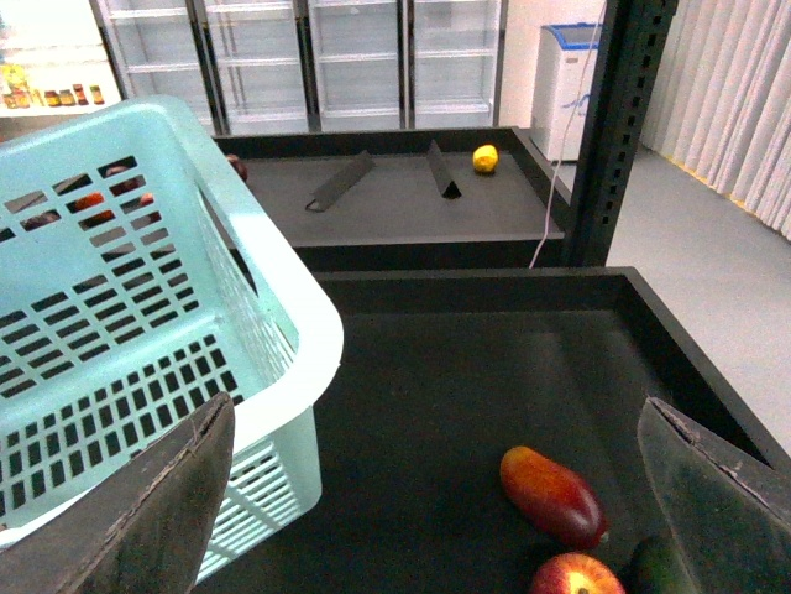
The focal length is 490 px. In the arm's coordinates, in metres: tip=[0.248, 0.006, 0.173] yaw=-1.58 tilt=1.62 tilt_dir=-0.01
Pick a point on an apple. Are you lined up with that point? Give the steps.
Apple: at (572, 572)
Going straight down, the gripper lands: below the picture
Error right in the picture ≈ 0.130 m
Error up in the picture ≈ 0.185 m
Picture right, in the arm's axes = (cos(yaw), sin(yaw)) = (cos(-1.58), sin(-1.58)) = (-0.009, -1.000)
Picture up, in the arm's axes = (-sin(yaw), cos(yaw)) = (1.000, -0.009)
Move = error right · picture right + error up · picture up = 0.130 · (-0.009, -1.000) + 0.185 · (1.000, -0.009) = (0.184, -0.132) m
Target = tip + move = (0.248, 0.006) + (0.184, -0.132) = (0.432, -0.126) m
Distance to move = √(0.184² + (-0.132)²) = 0.226 m
Lined up (within 0.02 m)? 0.226 ≥ 0.02, so no
